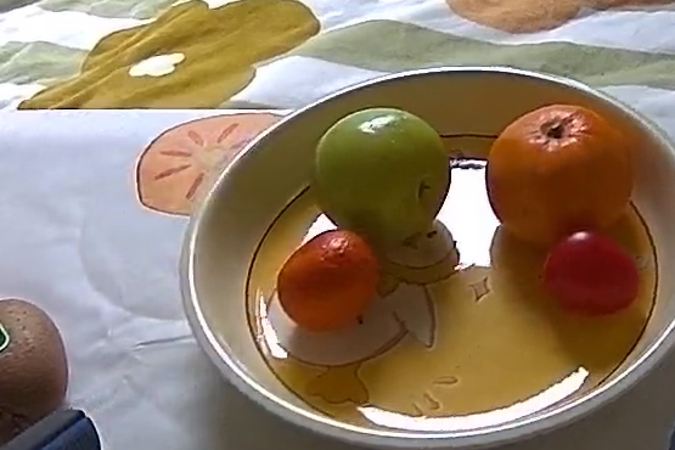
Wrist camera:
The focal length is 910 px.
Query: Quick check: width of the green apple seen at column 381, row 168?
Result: 5.3 centimetres
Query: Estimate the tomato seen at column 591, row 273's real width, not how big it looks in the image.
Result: 3.5 centimetres
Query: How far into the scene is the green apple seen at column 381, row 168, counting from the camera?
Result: 35.0 centimetres
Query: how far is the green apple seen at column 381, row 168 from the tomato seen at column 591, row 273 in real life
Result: 9.0 centimetres
